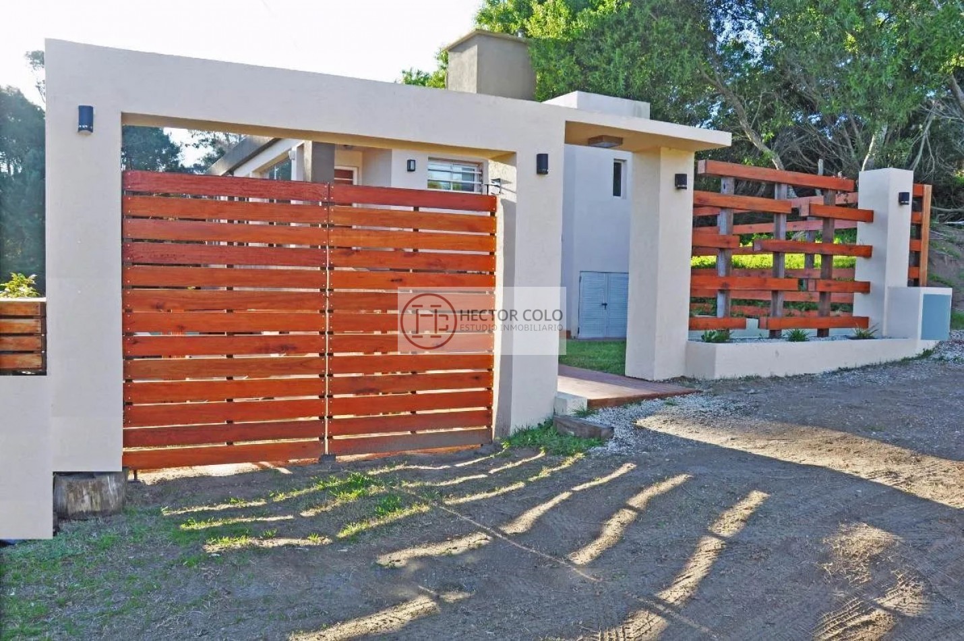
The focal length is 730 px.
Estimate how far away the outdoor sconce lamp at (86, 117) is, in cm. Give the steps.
Endpoints: (85, 105), (85, 133)
Actual size ≈ 20.0 cm
Apparent size = 133 - 105 = 28 px
Distance = focal length × actual size / apparent size = 730 × 20.0 / 28 = 521.4 cm
